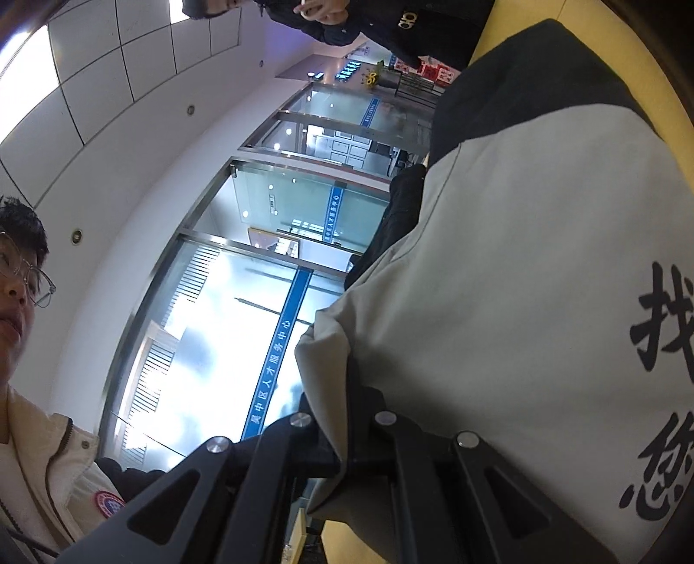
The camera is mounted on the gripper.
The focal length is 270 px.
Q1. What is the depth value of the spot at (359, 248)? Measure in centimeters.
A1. 289.0 centimeters.

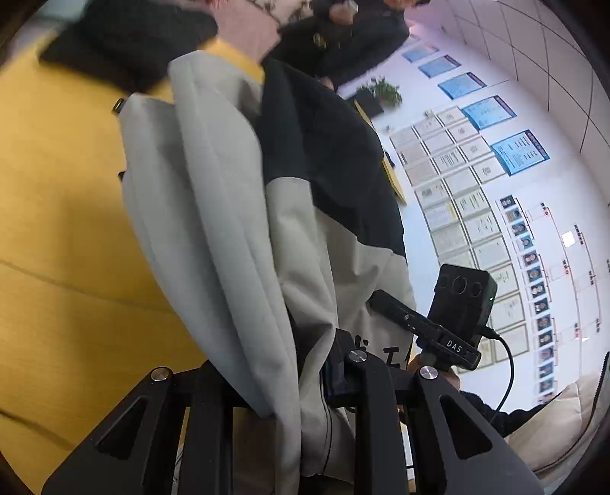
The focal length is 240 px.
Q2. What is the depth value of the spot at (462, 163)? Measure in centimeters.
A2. 162.4 centimeters.

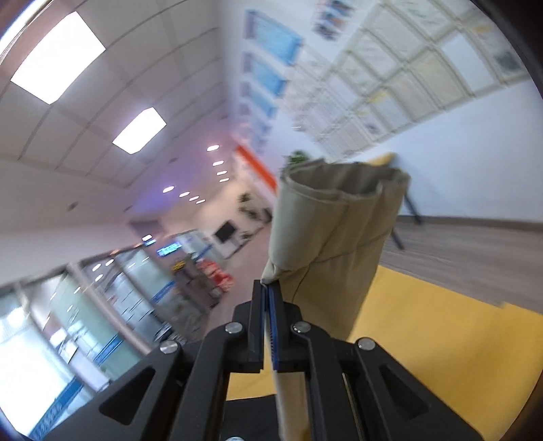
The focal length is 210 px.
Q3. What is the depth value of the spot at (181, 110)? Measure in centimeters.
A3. 250.1 centimeters.

